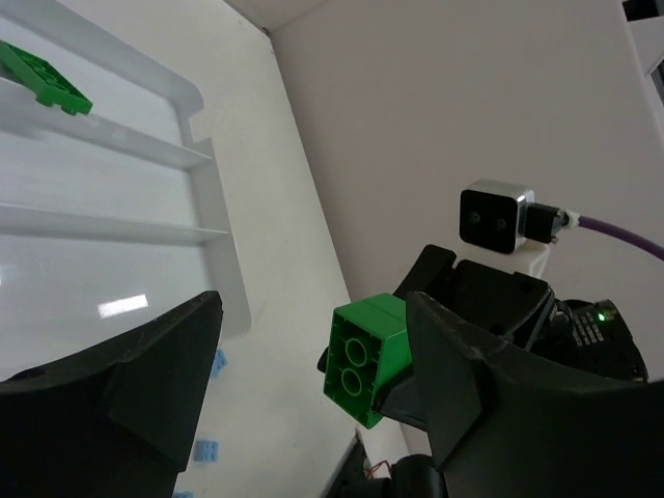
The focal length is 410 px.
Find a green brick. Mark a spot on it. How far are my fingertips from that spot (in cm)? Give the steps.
Where the fingertips would meet: at (318, 299), depth ≈ 14.9 cm
Green brick: at (369, 350), depth ≈ 17.6 cm
Forward = object depth - fingertip depth = 17.6 - 14.9 = 2.7 cm
Right of the fingertips ≈ 2.1 cm
Down from the fingertips ≈ 2.5 cm
Straight-line distance = sqrt(forward^2 + right^2 + down^2) = sqrt(2.7^2 + 2.1^2 + 2.5^2) = 4.2 cm
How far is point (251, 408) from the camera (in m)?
0.411
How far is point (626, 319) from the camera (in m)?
0.641
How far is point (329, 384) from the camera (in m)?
0.195
